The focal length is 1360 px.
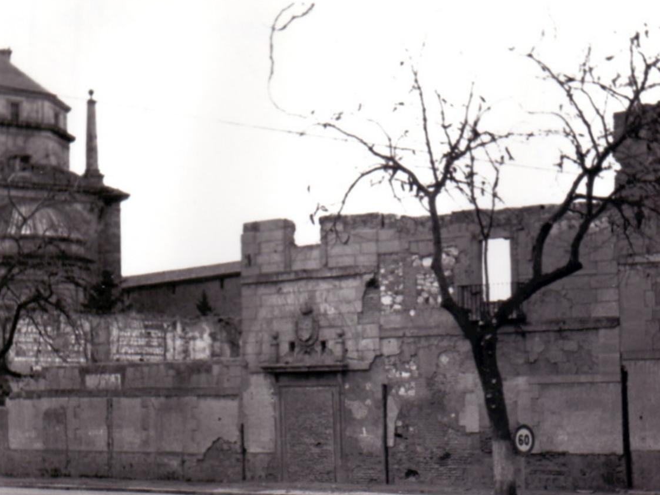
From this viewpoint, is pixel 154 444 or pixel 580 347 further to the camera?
pixel 154 444

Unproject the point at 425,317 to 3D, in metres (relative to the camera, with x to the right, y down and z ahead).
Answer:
(2.02, 1.50, 28.84)

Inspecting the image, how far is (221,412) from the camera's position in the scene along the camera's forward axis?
32.0 meters

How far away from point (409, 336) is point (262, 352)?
407cm

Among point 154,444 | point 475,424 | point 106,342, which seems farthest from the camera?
point 106,342

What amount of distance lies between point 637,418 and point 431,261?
5598mm

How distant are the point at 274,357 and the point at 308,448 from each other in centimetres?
225

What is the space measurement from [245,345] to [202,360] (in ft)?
6.14

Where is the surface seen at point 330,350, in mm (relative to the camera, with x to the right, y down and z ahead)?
(7, 2295, 30169)

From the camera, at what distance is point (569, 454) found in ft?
87.3

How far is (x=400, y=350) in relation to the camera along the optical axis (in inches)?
1147

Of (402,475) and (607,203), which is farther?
(402,475)

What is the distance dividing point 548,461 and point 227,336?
2740cm

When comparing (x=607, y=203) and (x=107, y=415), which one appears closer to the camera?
(x=607, y=203)

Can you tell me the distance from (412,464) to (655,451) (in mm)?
5522

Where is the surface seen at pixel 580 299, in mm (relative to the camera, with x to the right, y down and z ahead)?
(4935, 1015, 26681)

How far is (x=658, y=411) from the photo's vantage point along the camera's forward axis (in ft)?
84.1

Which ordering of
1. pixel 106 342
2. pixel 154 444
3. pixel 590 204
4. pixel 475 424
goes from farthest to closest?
1. pixel 106 342
2. pixel 154 444
3. pixel 475 424
4. pixel 590 204

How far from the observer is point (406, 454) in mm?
28933

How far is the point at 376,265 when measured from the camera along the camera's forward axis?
29.6 meters

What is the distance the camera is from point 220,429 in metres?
31.9

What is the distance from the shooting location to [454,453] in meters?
28.2

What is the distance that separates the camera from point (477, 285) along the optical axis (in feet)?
91.5
